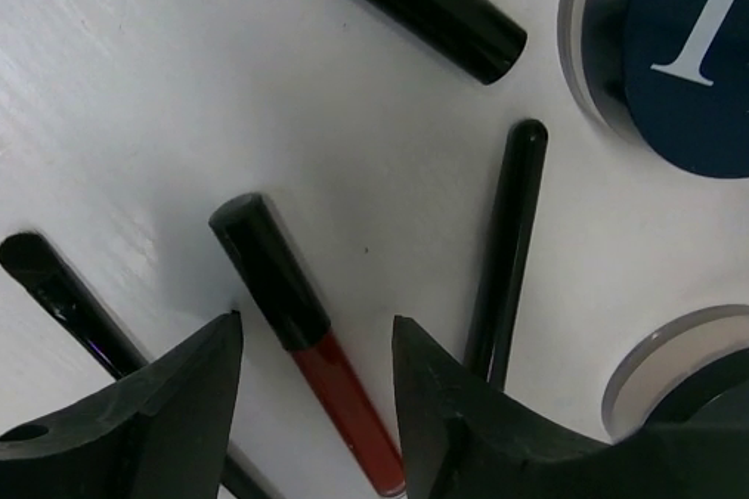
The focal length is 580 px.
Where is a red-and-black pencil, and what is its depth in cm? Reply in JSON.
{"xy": [294, 325], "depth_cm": 14.1}
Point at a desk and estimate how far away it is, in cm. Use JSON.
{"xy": [73, 95], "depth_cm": 11.9}
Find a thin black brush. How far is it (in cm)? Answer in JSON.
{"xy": [67, 291], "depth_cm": 13.8}
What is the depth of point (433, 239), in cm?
14.6
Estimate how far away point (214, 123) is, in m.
0.126
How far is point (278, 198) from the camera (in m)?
0.136
